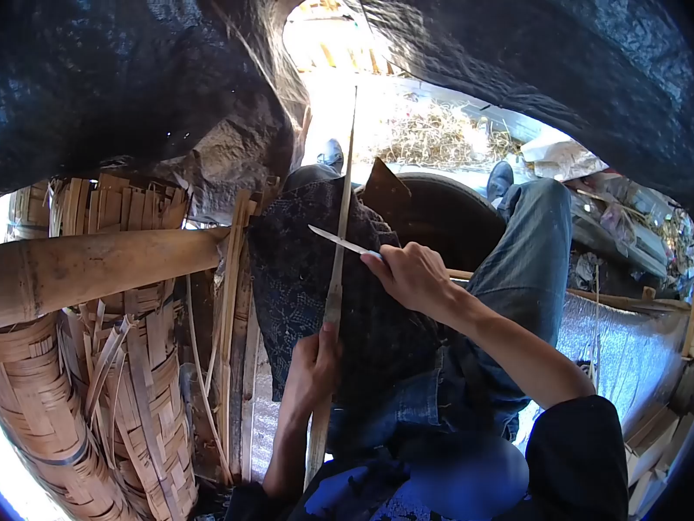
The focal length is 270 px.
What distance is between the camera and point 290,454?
26.9 centimetres

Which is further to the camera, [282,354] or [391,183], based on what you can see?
[391,183]

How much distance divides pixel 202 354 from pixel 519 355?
2.198 ft

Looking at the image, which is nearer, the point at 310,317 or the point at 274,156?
the point at 310,317

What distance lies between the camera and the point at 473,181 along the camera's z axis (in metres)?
0.913

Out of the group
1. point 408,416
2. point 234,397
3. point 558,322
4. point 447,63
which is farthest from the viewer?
point 234,397

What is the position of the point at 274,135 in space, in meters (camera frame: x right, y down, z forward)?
(-0.155, -0.271, 0.519)

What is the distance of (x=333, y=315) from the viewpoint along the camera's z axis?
0.343 metres

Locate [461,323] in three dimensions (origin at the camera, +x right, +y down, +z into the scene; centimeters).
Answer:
(14.1, 7.8, 30.1)

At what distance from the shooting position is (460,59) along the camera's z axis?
1.208 feet

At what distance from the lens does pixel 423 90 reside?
2.954 feet

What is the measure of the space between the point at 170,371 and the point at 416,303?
0.526m

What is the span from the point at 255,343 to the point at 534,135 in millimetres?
1274

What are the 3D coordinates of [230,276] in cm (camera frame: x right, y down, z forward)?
(-23.1, 3.4, 49.4)

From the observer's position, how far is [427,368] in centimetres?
33.7

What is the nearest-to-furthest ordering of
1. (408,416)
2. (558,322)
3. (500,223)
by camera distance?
(408,416)
(558,322)
(500,223)

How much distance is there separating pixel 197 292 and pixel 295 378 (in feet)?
1.383

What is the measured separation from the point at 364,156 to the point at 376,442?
2.999 ft

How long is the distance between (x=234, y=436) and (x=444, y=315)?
62.5 cm

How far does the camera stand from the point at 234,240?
48.1 centimetres

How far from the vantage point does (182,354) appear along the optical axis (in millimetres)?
592

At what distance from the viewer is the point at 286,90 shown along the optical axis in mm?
535

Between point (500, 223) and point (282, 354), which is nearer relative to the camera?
point (282, 354)
